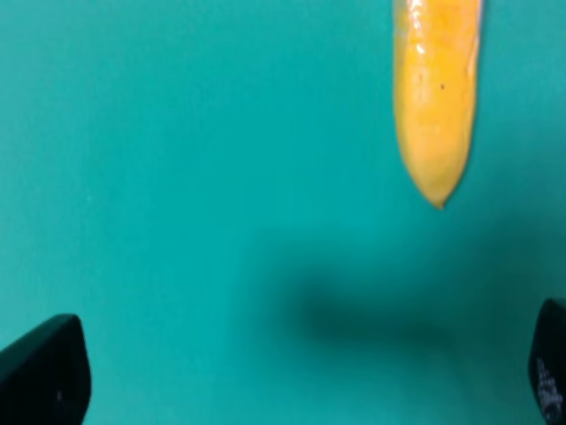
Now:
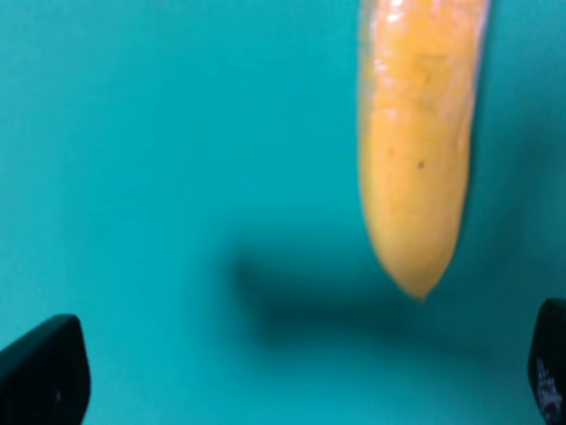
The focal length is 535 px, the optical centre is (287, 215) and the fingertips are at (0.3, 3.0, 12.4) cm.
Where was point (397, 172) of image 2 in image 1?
[425, 92]
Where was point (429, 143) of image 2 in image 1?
[448, 70]
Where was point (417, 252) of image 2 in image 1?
[439, 158]
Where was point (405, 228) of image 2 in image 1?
[430, 138]
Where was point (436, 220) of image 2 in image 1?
[453, 131]
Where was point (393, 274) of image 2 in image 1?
[419, 179]
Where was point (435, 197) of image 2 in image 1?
[452, 112]
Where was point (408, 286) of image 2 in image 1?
[430, 191]
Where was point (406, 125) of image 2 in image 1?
[431, 57]
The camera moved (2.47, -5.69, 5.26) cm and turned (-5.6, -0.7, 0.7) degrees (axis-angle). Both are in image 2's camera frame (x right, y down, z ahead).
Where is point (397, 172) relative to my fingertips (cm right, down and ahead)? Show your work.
In image 1: (425, 92)
Lens distortion: small
Corrected for the turn = (425, 92) rotated by (5.6, 0.7, -0.7) degrees = (434, 33)
Shift in y = 33 − 172 = -139 px
Pixels from centre = 33 − 215 = -182 px
Depth = (focal length × move down − pixels from centre × move ahead) / shift = (535 × (-5.69) − (-182) × 5.26) / (-139) = (-3044.15 − (-957.32)) / (-139) = -2086.83 / (-139) = 15.0 cm
Right of the camera = (x − centre x) × depth / focal length = (397 − 287) × 15.0 / 535 = 3.1 cm
Down from the camera = (y − centre y) × depth / focal length = (172 − 215) × 15.0 / 535 = -1.2 cm
Offset = (right, down, depth) − fingertips = (3.1, -1.2, 15.0) − (0.3, 3.0, 12.4) = (2.8, -4.2, 2.6) cm
Would closing now pinch that exact spot? no
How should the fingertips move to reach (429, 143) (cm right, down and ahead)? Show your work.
In image 1: (448, 70)
Lens distortion: small
Corrected for the turn = (448, 70) rotated by (5.6, 0.7, -0.7) degrees = (458, 9)
Shift in y = 9 − 143 = -134 px
Pixels from centre = 9 − 215 = -206 px
Depth = (focal length × move down − pixels from centre × move ahead) / shift = (535 × (-5.69) − (-206) × 5.26) / (-134) = (-3044.15 − (-1083.56)) / (-134) = -1960.59 / (-134) = 14.6 cm
Right of the camera = (x − centre x) × depth / focal length = (429 − 287) × 14.6 / 535 = 3.9 cm
Down from the camera = (y − centre y) × depth / focal length = (143 − 215) × 14.6 / 535 = -2.0 cm
Offset = (right, down, depth) − fingertips = (3.9, -2.0, 14.6) − (0.3, 3.0, 12.4) = (3.6, -5.0, 2.2) cm
Would closing now pinch that exact spot? no
